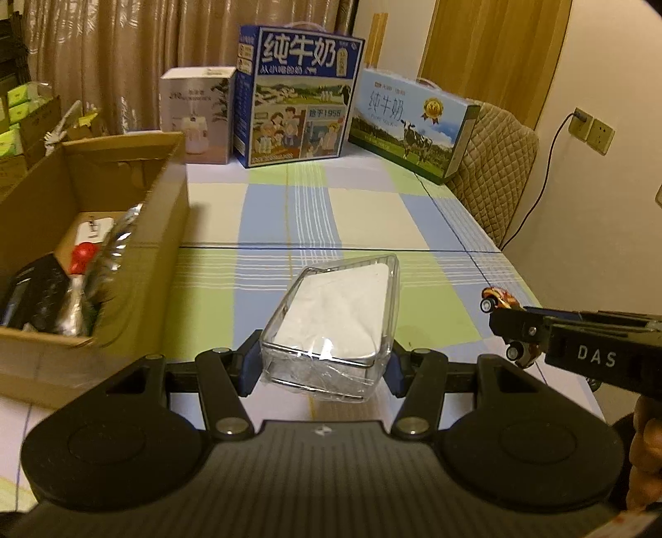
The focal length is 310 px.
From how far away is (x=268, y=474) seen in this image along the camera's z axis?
0.151 feet

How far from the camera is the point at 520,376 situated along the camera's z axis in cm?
7.3

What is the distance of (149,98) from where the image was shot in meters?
1.283

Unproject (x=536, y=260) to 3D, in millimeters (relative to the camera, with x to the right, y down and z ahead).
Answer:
(734, -5, 886)

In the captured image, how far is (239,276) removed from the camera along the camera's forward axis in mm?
369

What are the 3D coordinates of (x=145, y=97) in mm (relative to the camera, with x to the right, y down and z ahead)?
(-946, -871, 1270)

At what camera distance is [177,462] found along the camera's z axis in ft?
0.148

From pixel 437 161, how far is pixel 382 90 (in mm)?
211

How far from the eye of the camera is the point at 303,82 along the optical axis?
50.3 cm

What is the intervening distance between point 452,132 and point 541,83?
56.4 cm

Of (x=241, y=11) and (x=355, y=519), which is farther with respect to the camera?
(x=241, y=11)

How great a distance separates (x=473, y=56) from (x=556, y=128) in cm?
38.6

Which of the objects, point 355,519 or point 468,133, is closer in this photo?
point 355,519

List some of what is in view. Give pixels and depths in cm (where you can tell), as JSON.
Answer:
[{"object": "white carton", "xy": [199, 116], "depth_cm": 49.5}, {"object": "clear tub", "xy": [331, 327]}, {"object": "brown box", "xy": [137, 265], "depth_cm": 20.8}, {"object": "car", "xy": [504, 299], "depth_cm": 17.5}, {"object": "tall milk case", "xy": [298, 95], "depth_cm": 52.0}, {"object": "low milk case", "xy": [414, 124], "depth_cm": 63.1}]

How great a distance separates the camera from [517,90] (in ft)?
2.394

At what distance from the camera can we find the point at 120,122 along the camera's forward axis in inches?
51.30

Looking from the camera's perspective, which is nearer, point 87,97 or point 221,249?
point 221,249

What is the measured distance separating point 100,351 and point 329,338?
0.130 metres
